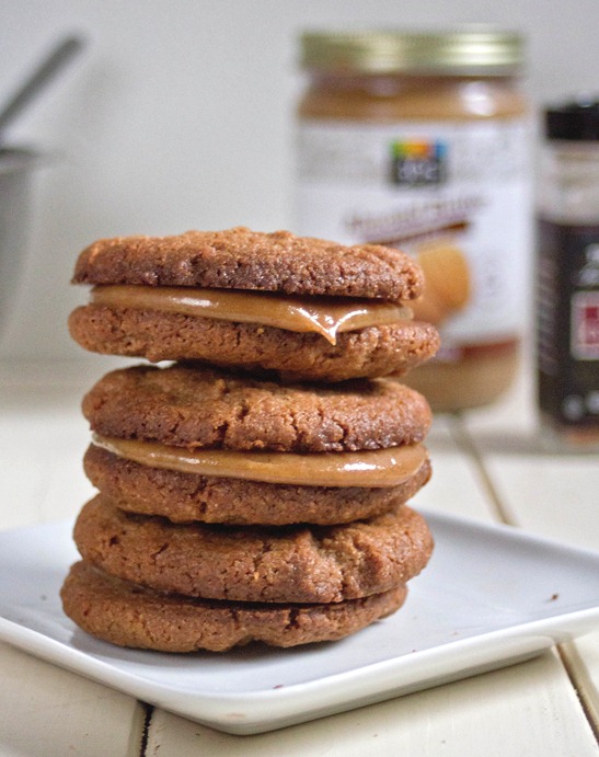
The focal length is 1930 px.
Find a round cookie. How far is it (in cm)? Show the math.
Location: (256, 344)
Opposite edges: (69, 328), (434, 354)
Size in the image = √((434 − 69)² + (354 − 328)²) = 366 px
True size ≈ 6.9 cm
Distance = focal length × true size / size in the image = 1930 × 6.9 / 366 = 36.4 cm
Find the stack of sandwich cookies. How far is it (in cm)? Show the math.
Location: (246, 449)
Opposite edges: (223, 646), (279, 232)
Size in the image = √((279 − 223)² + (646 − 232)²) = 418 px
True size ≈ 7.9 cm
Distance = focal length × true size / size in the image = 1930 × 7.9 / 418 = 36.5 cm
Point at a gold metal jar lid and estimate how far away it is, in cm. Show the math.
Location: (413, 52)
Opposite edges: (301, 52), (522, 52)
Size in the image = 522 − 301 = 221 px
True size ≈ 6.5 cm
Distance = focal length × true size / size in the image = 1930 × 6.5 / 221 = 56.8 cm
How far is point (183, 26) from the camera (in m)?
0.663
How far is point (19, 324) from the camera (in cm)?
69.9
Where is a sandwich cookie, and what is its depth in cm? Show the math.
Location: (253, 304)
Opposite edges: (76, 280), (437, 333)
Size in the image = √((437 − 76)² + (333 − 280)²) = 365 px
True size ≈ 6.8 cm
Distance = focal length × true size / size in the image = 1930 × 6.8 / 365 = 36.0 cm
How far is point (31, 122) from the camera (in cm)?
67.9
